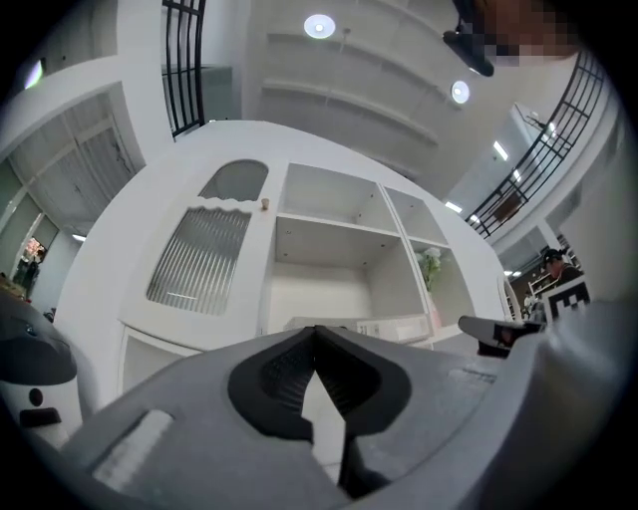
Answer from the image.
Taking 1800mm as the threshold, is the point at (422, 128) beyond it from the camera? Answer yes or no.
Yes
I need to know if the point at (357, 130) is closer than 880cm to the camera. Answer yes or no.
Yes
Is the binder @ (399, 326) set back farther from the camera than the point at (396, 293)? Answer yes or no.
No
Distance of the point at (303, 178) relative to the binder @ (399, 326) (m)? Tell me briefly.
Going straight from the binder @ (399, 326) to the point at (303, 178) covers 0.641m.
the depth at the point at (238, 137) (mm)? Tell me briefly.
Looking through the camera, the point at (238, 137) is about 1208mm away.
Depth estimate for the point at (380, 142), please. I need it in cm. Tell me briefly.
The point at (380, 142) appears at a camera distance of 377.8cm.
